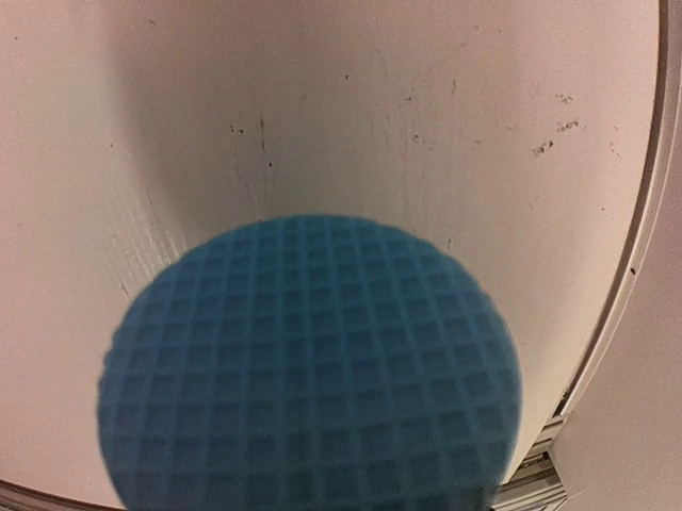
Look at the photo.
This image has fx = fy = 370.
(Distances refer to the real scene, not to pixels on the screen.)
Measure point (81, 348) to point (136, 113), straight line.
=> 4.3 inches
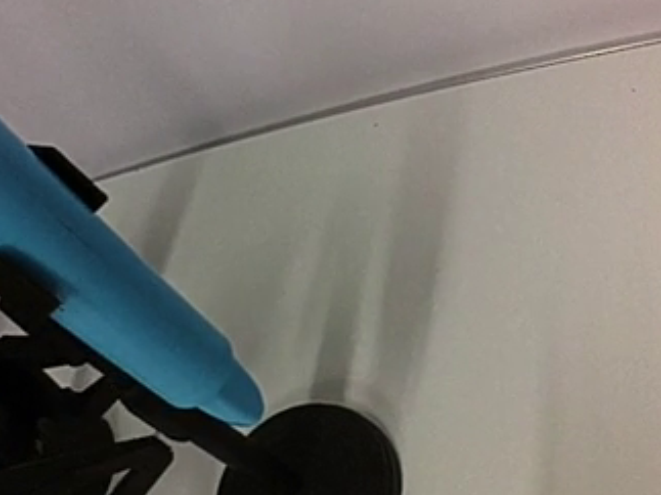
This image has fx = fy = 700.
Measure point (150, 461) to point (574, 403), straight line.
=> 8.1 inches
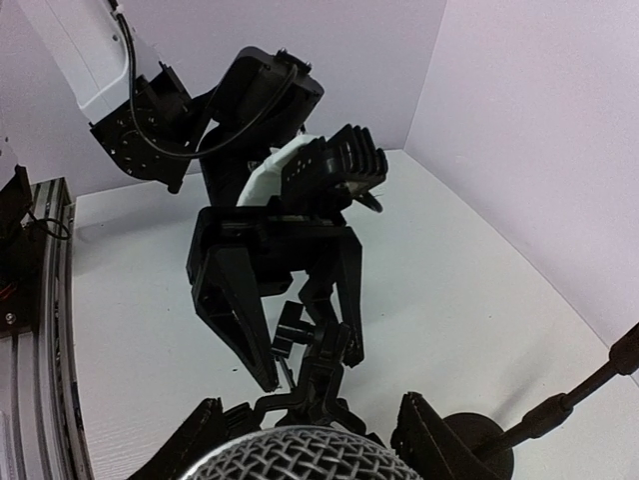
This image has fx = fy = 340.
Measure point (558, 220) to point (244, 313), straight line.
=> 23.0 inches
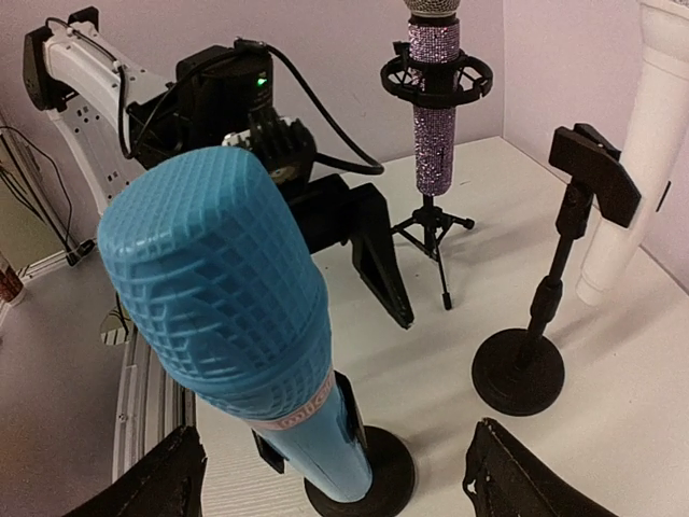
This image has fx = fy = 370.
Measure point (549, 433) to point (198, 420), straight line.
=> 15.8 inches
